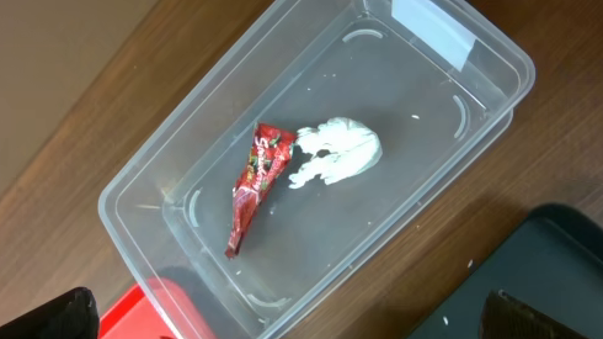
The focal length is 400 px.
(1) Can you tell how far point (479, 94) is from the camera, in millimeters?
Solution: Around 352 millimeters
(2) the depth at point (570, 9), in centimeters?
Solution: Around 35.0 centimeters
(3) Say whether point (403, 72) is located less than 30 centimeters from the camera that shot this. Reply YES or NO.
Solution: NO
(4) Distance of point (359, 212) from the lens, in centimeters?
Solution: Around 37.5 centimeters
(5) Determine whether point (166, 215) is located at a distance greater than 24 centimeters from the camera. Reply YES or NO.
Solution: YES
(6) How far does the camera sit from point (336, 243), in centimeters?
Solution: Around 37.8 centimeters
